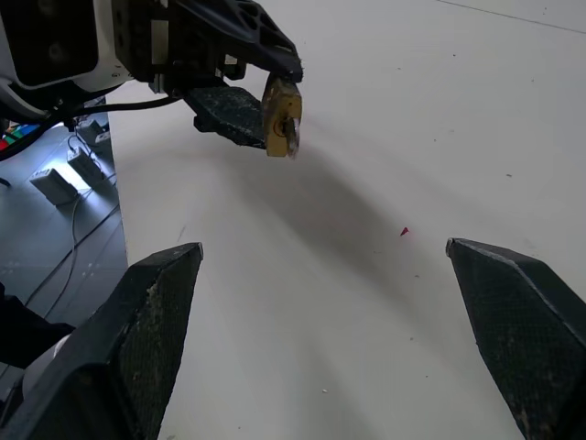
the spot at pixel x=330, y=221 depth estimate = 9 inches
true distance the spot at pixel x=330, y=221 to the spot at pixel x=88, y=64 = 6 inches
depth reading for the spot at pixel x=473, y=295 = 4 inches
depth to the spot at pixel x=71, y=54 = 6 inches
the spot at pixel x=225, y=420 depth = 6 inches
